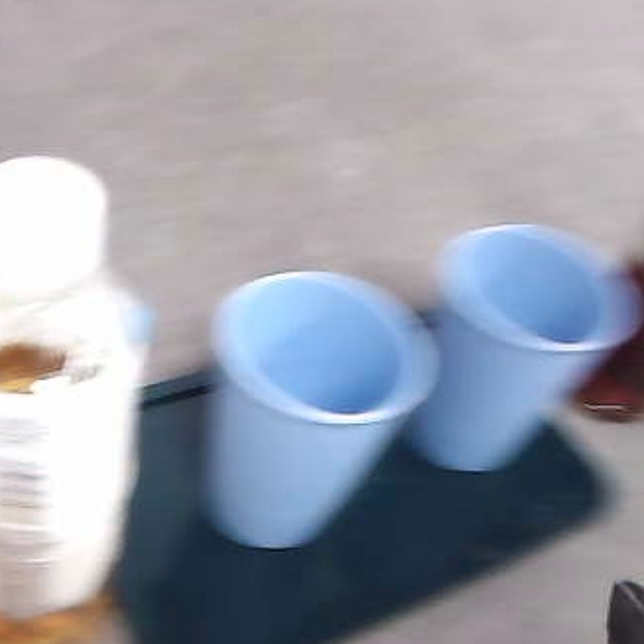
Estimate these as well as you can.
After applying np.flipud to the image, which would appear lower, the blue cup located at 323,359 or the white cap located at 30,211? the white cap
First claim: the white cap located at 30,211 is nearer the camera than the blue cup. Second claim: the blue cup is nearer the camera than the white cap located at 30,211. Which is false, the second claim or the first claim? the second claim
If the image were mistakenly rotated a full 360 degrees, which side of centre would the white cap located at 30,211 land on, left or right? left
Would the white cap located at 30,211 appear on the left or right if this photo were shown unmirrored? left
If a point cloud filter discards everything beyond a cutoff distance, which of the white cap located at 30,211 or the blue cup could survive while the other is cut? the white cap
